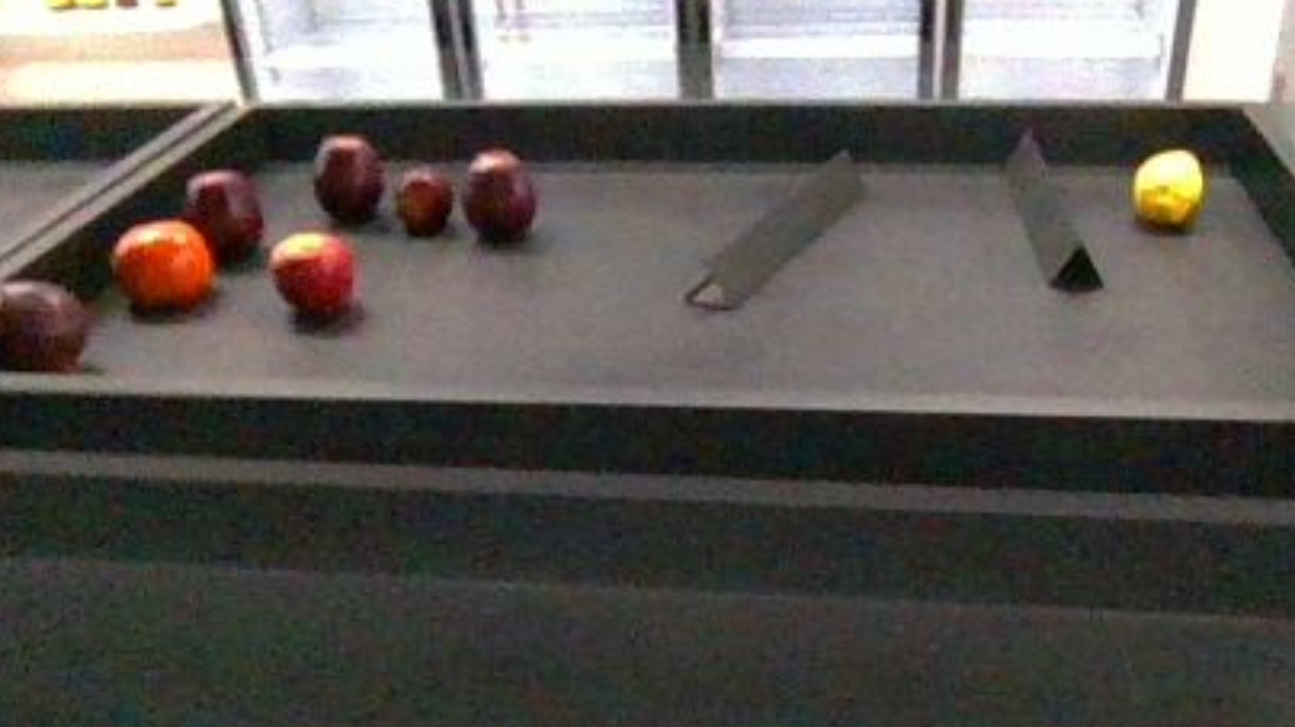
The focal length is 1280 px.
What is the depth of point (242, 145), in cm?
144.2
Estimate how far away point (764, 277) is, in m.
1.173
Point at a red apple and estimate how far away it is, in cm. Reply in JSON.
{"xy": [312, 264], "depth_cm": 111.0}
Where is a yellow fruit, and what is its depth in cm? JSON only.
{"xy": [1168, 180], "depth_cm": 125.8}
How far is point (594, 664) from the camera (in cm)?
72.1
